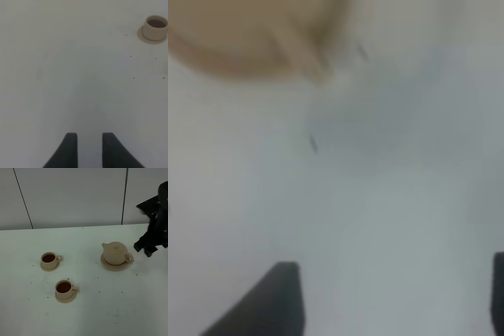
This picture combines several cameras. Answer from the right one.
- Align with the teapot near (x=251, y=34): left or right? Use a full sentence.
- Measured against the claw, the teapot near (x=251, y=34) lies left.
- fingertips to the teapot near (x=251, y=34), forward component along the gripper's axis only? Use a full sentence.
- Measured along the approach axis, the fingertips are short of the teapot near (x=251, y=34) by 140 mm.
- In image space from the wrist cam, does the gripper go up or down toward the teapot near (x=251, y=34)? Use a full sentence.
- In the gripper's camera frame, the direction toward the teapot near (x=251, y=34) is up.
